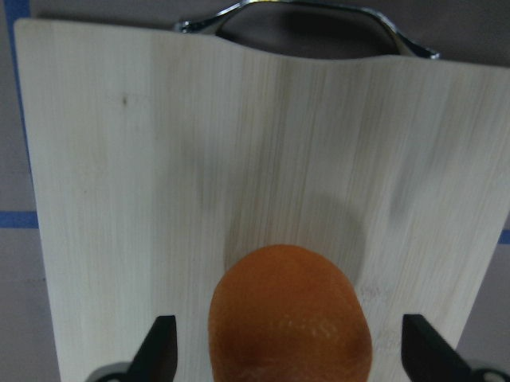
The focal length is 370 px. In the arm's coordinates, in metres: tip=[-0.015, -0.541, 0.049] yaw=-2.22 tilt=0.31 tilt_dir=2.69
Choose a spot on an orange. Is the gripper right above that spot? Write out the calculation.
Orange: pixel (288, 322)
Going straight down, the gripper lands at: (285, 324)
Offset right in the picture ≈ -0.002 m
Offset up in the picture ≈ 0.016 m
Picture right, in the arm's axes = (cos(yaw), sin(yaw)) = (cos(-2.22), sin(-2.22)) = (-0.605, -0.797)
Picture up, in the arm's axes = (-sin(yaw), cos(yaw)) = (0.797, -0.605)
Move = offset right · picture right + offset up · picture up = -0.002 · (-0.605, -0.797) + 0.016 · (0.797, -0.605) = (0.014, -0.008) m
New position = tip + move = (-0.015, -0.541) + (0.014, -0.008) = (-0.001, -0.549) m
Length of the move = √(0.014² + (-0.008)²) = 0.016 m
Lined up (within 0.02 m)? 0.016 < 0.02, so yes
